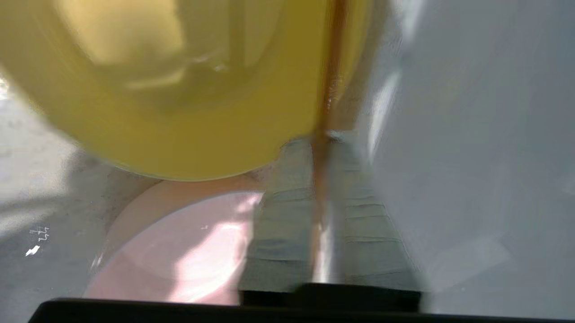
For this image, determine the depth of pixel (86, 159). Report lengths in centimeters. Tell me briefly. Answer: 13.9cm from the camera.
Report the depth value at pixel (60, 292). Report lengths in centimeters. Tell me briefly. Answer: Roughly 16.1cm.
Measure pixel (60, 292) to pixel (86, 159), straight line. Report lengths in centimeters. Tell me briefly. Answer: That's roughly 8.4cm.
